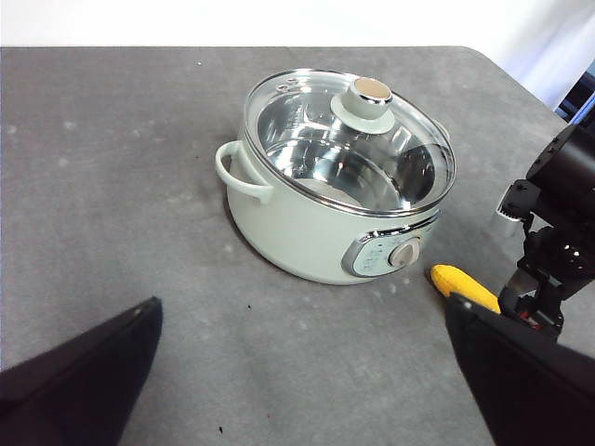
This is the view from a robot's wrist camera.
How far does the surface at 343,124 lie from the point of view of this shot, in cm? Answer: 41.9cm
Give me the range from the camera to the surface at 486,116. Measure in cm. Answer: 85.6cm
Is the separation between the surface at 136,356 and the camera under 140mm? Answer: yes
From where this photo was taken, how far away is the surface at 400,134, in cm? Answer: 52.9cm
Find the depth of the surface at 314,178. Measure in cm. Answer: 57.9cm
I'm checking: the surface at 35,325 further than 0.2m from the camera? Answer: yes
